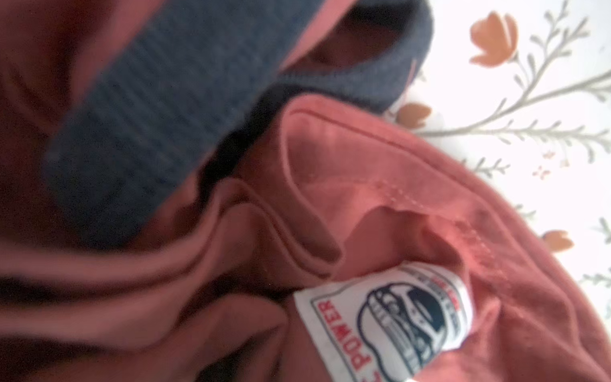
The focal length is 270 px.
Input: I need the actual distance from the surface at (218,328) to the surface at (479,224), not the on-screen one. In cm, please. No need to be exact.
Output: About 8 centimeters.
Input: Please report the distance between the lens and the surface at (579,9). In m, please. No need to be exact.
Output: About 0.09 meters.
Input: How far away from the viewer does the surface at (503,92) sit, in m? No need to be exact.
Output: About 0.09 meters.
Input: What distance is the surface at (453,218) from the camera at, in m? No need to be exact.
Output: About 0.08 meters.
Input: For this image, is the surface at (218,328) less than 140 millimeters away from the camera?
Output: Yes.
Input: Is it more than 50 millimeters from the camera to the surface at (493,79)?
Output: Yes.
